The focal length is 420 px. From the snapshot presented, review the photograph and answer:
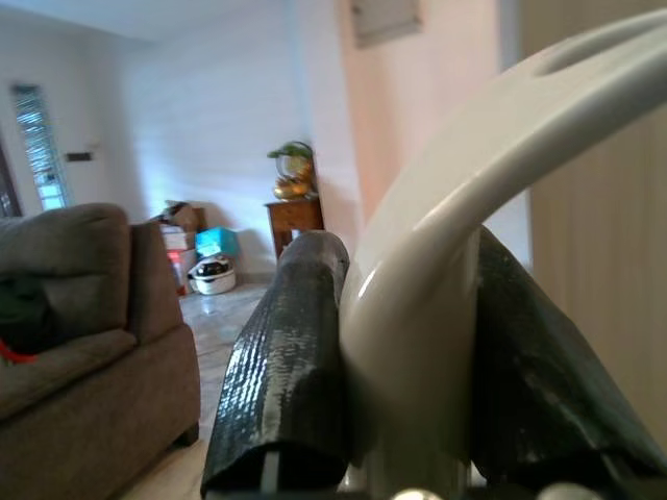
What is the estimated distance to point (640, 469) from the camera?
0.223 ft

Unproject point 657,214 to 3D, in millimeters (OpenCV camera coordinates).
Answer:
(564, -51, 718)

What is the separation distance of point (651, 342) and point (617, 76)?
2.990 feet

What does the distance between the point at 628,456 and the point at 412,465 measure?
0.116 ft

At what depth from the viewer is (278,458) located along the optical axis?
71 millimetres

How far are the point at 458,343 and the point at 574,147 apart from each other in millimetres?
38

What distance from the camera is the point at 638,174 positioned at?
71.5 cm

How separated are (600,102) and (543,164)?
0.040ft

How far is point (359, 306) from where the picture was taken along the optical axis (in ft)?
0.200

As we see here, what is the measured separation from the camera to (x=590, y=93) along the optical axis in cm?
6.7

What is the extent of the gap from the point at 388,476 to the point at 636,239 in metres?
0.858

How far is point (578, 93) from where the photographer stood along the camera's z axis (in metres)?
0.069

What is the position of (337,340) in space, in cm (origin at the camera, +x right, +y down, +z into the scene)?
(0.1, 1.5, 6.4)

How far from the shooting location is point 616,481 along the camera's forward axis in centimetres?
6.8

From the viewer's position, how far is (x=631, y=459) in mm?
67

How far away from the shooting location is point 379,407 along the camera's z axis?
0.062 metres

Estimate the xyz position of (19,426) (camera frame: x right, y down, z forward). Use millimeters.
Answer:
(-685, 405, 933)
